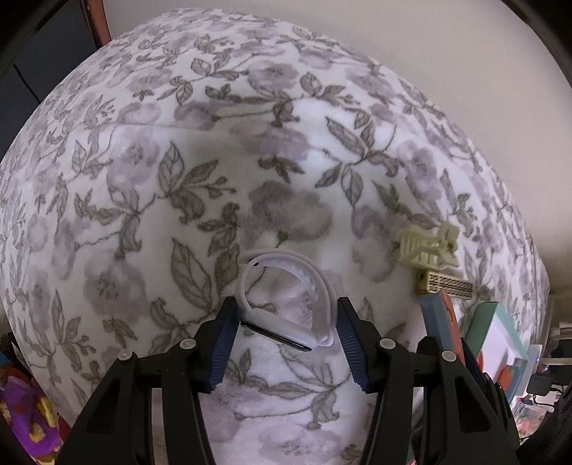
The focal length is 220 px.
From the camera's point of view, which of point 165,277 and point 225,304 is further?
point 165,277

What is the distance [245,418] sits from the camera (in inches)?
5.28

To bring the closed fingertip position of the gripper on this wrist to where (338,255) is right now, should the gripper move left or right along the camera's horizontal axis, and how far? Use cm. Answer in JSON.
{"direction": "right", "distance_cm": 4.3}

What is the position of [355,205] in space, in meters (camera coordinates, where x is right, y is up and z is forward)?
(0.061, 0.035, 0.181)

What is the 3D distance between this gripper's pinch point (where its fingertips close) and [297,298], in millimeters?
31

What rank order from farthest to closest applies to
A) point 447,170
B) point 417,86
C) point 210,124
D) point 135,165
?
point 417,86 → point 447,170 → point 210,124 → point 135,165

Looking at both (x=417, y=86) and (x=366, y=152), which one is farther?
(x=417, y=86)

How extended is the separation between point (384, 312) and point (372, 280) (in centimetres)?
3.0

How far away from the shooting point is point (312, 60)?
0.23 meters

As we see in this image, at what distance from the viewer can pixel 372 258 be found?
174 mm

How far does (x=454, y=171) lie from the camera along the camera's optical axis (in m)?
0.21

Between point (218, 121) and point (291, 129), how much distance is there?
2.84 inches

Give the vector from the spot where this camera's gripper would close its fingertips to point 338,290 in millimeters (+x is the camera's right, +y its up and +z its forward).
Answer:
(42, 0, 35)

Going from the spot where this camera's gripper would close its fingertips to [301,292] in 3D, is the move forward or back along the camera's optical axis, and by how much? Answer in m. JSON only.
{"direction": "forward", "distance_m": 0.031}

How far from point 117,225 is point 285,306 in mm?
158

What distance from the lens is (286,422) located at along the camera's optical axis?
137 mm

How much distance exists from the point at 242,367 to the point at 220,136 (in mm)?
192

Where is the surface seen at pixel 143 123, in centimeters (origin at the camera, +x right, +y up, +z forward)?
(-15.3, 13.3, 17.4)

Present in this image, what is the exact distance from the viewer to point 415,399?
0.502 ft

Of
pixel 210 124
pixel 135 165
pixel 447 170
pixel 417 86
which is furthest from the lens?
pixel 417 86

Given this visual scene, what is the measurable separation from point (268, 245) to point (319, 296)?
0.201ft

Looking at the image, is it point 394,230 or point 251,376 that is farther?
point 394,230

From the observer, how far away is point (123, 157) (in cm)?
16.1

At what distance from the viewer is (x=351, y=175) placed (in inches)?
7.32

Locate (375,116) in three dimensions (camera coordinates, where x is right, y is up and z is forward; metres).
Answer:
(0.106, 0.151, 0.209)

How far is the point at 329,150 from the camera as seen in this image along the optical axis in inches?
7.45
